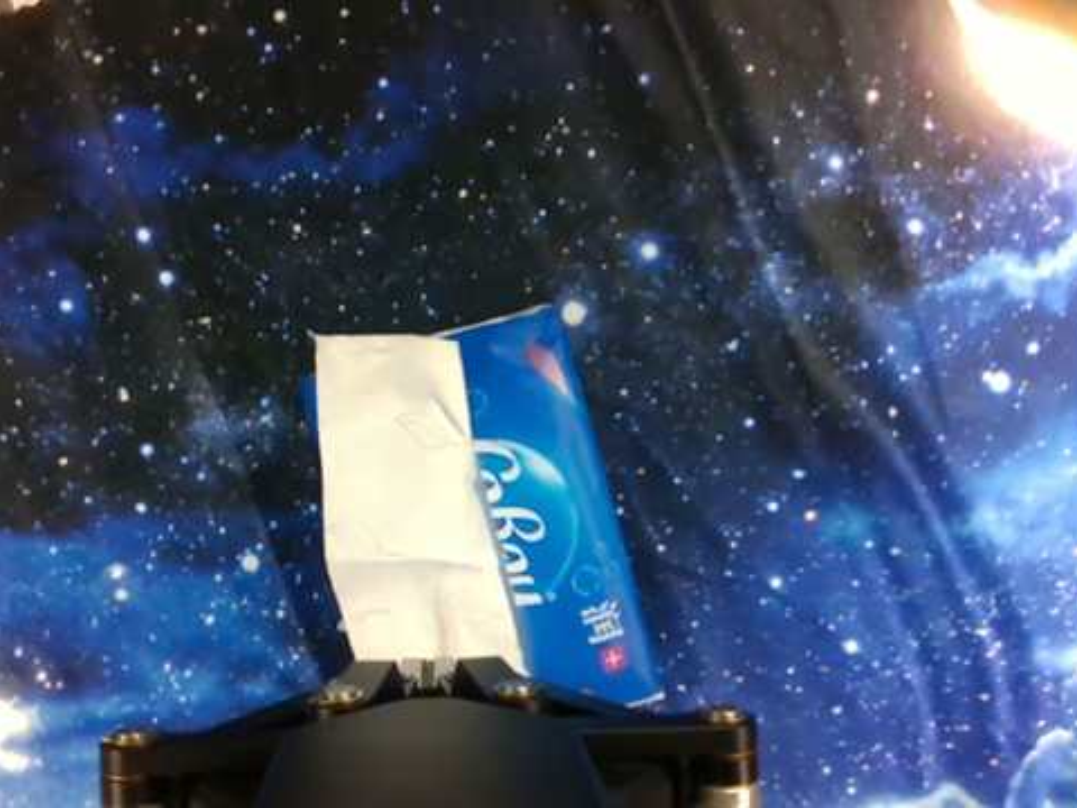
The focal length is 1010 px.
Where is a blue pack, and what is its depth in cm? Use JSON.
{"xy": [544, 474], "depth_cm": 34.4}
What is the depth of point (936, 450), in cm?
39.3
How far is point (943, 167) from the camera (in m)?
0.39
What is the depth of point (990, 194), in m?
0.39
